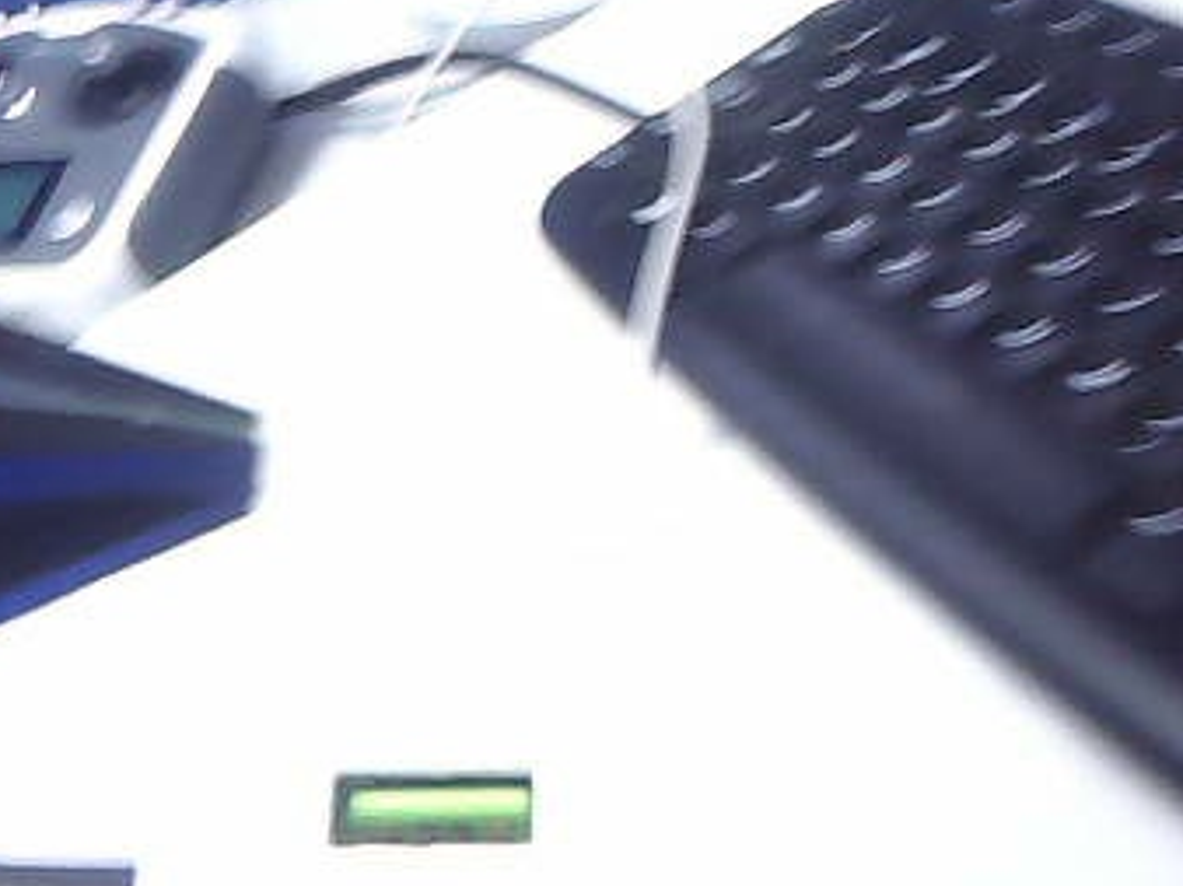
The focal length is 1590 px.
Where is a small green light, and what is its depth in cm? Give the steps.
Location: (379, 810)
Edge pixels: (334, 810), (530, 810)
Size in the image = 530 − 334 = 196 px
Real size ≈ 1.1 cm
Distance from the camera = focal length × real size ÷ size in the image = 1590 × 1.1 ÷ 196 = 8.9 cm
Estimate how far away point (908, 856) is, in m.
0.284
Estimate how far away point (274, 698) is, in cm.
9.5
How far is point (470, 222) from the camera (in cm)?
47.4
